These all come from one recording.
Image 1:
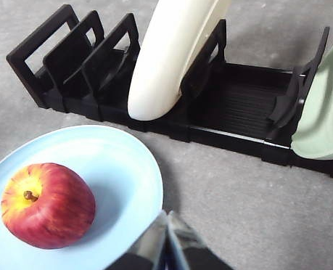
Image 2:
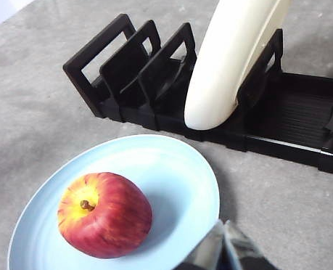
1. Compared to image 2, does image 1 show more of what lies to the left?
no
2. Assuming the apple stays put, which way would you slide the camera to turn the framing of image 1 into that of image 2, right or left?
left
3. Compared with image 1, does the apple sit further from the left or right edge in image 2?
left
